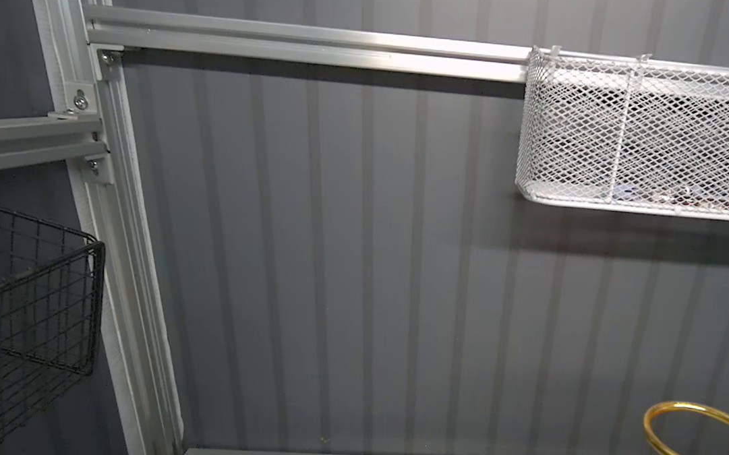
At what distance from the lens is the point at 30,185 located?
1.575 ft

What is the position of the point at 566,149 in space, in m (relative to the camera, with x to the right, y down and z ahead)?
(0.164, -0.059, 0.351)

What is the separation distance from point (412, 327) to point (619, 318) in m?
0.257

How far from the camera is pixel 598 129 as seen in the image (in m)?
0.340

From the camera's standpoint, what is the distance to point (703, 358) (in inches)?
19.25

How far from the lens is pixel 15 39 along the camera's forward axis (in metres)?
0.472

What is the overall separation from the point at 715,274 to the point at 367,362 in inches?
17.23

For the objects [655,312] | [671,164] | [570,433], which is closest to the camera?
[671,164]

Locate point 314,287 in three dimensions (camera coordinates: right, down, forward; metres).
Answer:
(-0.054, 0.070, 0.562)

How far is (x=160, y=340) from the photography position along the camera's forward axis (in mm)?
607

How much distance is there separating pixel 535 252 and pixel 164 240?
427 millimetres

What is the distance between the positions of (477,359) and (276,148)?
1.080ft

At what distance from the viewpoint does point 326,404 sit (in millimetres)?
601

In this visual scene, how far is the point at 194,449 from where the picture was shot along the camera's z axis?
639 millimetres

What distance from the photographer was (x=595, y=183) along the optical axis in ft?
1.146

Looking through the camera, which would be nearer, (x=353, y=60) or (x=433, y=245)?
(x=353, y=60)

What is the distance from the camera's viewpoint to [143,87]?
53.8 cm

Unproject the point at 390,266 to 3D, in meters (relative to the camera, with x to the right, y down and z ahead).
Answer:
(0.035, 0.045, 0.537)

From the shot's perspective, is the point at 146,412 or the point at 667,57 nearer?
the point at 667,57

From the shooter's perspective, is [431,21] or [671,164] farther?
[431,21]

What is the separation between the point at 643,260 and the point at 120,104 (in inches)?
23.12

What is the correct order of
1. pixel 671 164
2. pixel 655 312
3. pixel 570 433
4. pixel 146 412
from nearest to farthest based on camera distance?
pixel 671 164, pixel 655 312, pixel 570 433, pixel 146 412

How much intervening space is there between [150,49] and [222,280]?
0.762 ft
